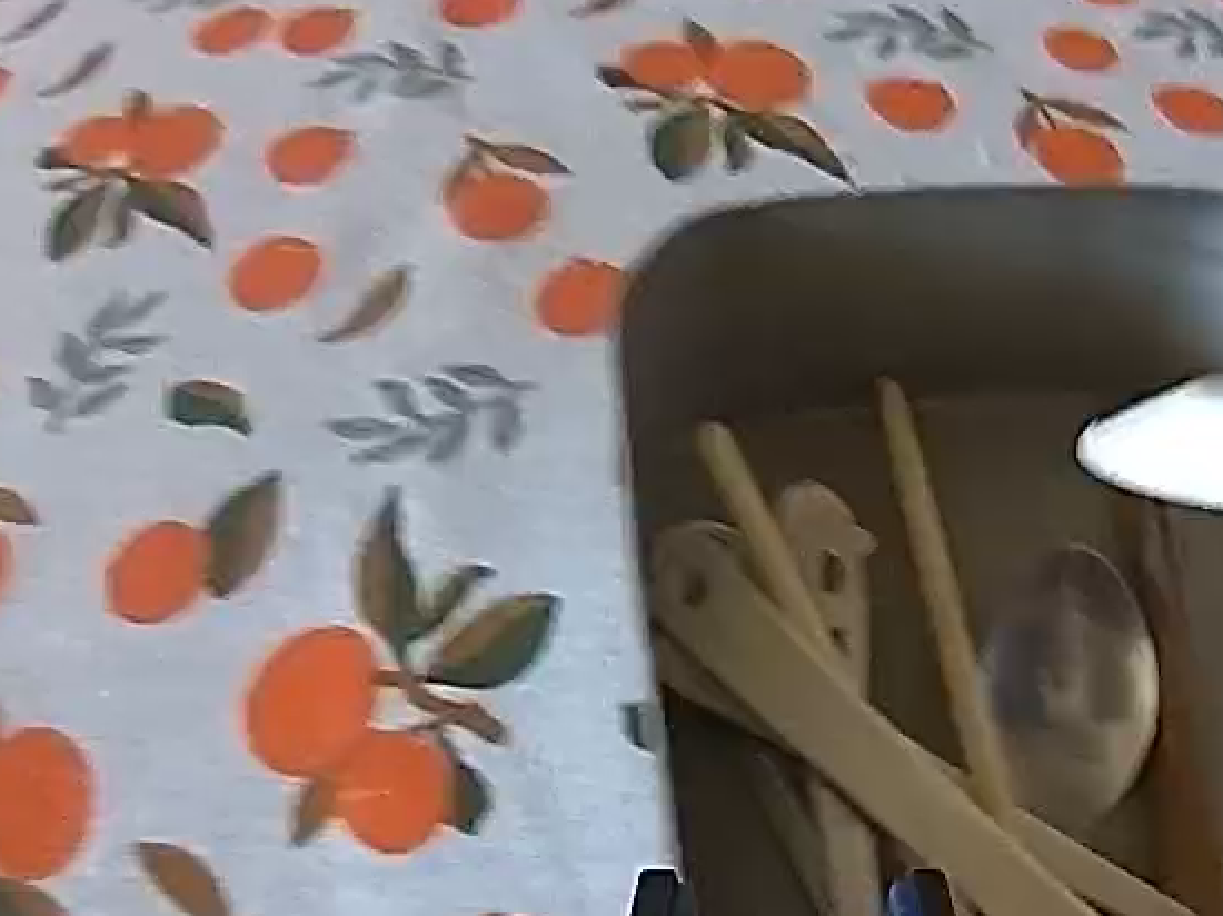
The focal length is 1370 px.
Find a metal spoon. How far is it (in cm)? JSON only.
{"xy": [1064, 652], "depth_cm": 21.5}
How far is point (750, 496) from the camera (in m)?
0.21
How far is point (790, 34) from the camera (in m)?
0.32
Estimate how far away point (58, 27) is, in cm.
31.5
